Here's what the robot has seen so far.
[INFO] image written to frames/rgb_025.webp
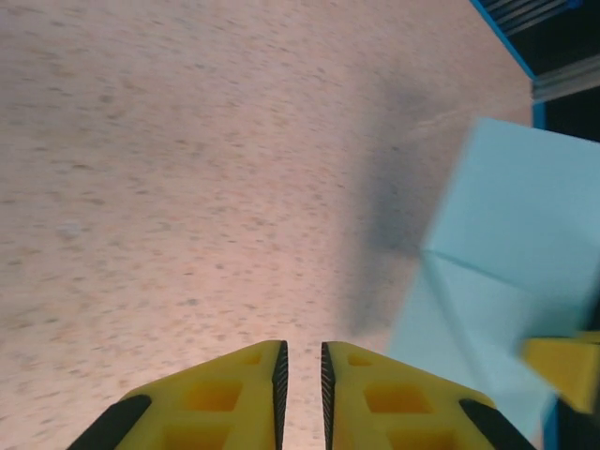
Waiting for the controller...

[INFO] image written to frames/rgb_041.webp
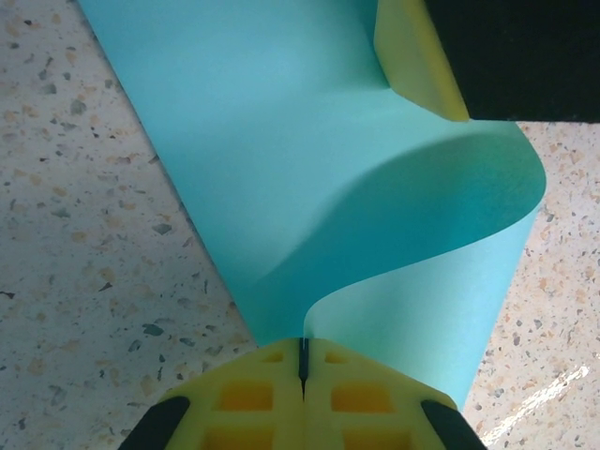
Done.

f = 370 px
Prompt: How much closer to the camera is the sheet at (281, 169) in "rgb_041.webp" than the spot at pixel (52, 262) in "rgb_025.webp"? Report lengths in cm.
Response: 6.8 cm.

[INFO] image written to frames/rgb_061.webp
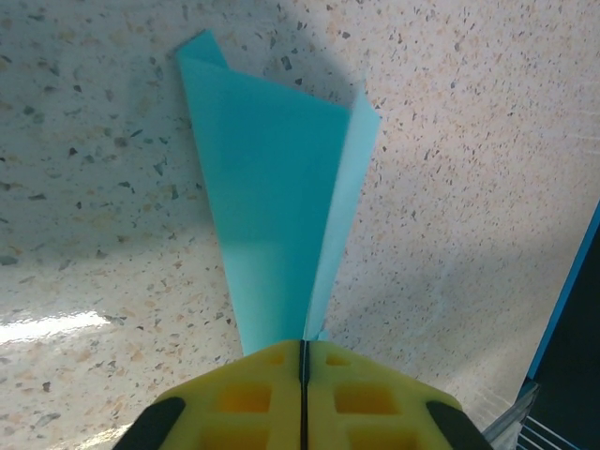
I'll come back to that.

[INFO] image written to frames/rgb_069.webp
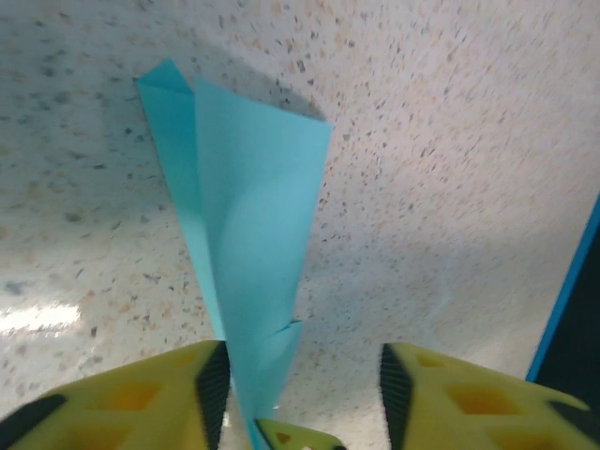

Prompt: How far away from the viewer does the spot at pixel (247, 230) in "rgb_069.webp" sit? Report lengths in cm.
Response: 15.1 cm.

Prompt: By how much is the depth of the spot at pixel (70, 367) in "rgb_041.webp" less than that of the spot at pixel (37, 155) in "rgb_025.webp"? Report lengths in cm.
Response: 7.7 cm.

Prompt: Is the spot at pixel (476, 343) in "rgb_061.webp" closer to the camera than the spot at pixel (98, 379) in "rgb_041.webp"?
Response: No.

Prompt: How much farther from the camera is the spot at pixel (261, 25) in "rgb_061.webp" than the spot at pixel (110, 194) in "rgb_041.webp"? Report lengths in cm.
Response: 2.2 cm.

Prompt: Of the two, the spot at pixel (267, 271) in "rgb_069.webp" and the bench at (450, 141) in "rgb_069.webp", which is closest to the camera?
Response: The spot at pixel (267, 271) in "rgb_069.webp".

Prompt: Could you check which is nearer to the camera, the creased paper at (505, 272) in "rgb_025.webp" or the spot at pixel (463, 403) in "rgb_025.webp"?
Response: The spot at pixel (463, 403) in "rgb_025.webp".

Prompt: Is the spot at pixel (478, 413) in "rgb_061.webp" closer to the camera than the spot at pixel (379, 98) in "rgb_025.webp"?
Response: No.

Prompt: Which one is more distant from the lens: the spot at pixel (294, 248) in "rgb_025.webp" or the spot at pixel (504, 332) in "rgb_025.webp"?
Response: The spot at pixel (294, 248) in "rgb_025.webp".

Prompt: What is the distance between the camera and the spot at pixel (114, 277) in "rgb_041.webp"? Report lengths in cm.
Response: 9.2 cm.

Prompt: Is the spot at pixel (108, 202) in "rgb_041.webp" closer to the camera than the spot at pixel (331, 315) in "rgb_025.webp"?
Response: Yes.

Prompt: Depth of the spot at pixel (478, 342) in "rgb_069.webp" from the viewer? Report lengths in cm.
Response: 36.1 cm.

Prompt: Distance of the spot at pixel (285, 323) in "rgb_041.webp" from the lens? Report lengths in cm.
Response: 10.1 cm.

